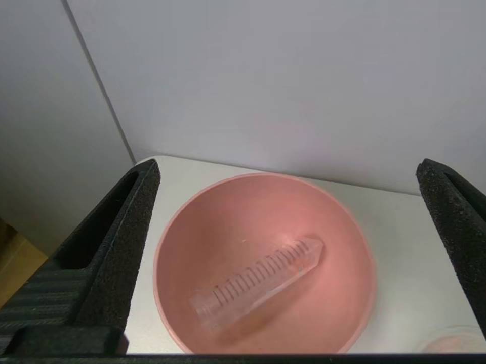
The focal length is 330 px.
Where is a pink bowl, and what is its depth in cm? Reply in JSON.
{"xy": [258, 210], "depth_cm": 28.5}
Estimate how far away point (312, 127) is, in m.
0.307
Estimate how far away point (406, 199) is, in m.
0.342
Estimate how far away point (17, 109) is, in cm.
36.0
